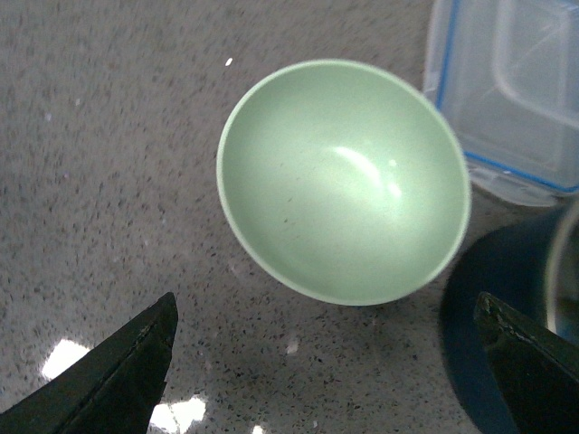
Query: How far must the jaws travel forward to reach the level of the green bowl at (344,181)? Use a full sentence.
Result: In the pointing direction, the distance still to close between the jaws and the green bowl is 13.7cm.
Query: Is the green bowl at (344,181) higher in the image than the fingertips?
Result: Yes.
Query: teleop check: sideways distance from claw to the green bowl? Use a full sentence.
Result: The off-center distance of the green bowl from the gripper centerline is 2.6cm right.
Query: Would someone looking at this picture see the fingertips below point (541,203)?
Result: Yes.
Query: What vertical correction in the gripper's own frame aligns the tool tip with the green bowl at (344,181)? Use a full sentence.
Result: In the gripper frame, the vertical correction needed to align with the green bowl at (344,181) is 2.3cm down.
